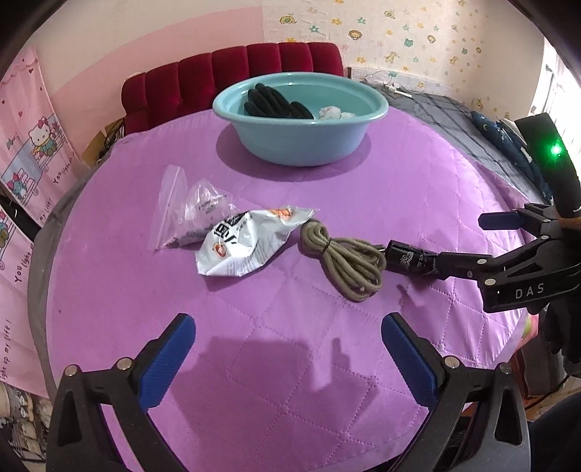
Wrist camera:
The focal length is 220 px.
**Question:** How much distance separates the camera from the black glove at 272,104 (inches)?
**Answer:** 13.2 inches

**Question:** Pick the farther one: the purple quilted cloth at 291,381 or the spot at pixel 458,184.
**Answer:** The spot at pixel 458,184

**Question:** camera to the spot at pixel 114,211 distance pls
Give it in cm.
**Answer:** 28.1 centimeters

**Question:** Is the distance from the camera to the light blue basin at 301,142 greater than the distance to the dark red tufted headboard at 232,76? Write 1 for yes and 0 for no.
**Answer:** 0

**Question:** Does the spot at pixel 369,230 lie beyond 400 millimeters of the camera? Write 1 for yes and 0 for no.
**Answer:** 0

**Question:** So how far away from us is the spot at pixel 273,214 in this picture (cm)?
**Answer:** 21.2 centimeters

